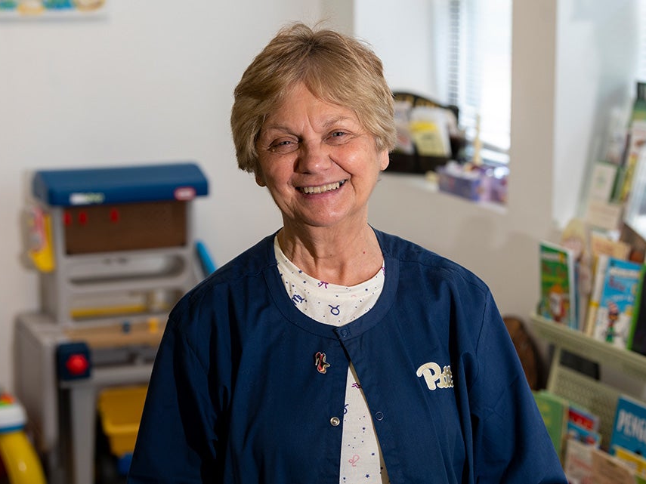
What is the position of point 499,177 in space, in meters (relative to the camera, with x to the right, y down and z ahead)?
(0.63, -0.23, 3.74)

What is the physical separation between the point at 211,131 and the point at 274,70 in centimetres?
298

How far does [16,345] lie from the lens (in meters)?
4.15

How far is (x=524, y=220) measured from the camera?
3.42 meters

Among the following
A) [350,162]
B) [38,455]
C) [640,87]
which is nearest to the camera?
[350,162]

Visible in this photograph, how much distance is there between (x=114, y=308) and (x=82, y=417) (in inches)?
23.4

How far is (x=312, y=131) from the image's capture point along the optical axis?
1424 millimetres

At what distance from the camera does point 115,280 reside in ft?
13.4

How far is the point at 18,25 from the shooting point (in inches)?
157

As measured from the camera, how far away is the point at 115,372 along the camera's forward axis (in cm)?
367

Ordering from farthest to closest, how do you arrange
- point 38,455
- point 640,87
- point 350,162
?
1. point 38,455
2. point 640,87
3. point 350,162

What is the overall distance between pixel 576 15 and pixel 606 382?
110 cm

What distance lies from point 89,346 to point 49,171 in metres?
0.70

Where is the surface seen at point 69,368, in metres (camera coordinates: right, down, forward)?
(-0.86, 0.43, 3.58)

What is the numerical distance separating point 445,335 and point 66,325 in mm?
2636

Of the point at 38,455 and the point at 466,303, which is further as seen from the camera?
the point at 38,455

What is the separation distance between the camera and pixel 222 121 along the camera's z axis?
14.3 ft

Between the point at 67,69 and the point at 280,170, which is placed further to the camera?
the point at 67,69

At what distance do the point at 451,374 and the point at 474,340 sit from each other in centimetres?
6

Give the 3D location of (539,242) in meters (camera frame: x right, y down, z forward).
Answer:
(0.69, 0.00, 3.38)

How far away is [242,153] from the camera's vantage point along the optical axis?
1489 mm

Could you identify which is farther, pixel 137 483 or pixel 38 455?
pixel 38 455

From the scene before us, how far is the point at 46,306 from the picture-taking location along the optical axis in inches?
163
